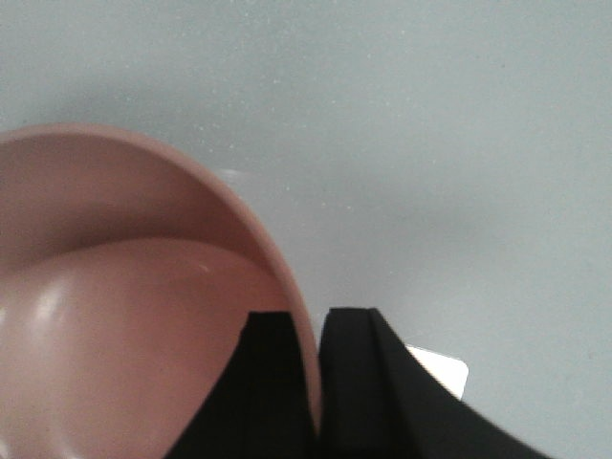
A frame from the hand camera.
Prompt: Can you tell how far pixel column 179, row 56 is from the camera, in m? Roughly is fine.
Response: 0.18

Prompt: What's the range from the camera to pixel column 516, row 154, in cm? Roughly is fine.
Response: 18

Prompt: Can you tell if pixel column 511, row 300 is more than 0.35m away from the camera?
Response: no

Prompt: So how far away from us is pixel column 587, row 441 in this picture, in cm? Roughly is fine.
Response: 18

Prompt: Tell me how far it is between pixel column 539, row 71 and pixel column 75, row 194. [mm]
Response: 167

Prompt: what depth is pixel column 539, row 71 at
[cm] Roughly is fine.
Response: 18

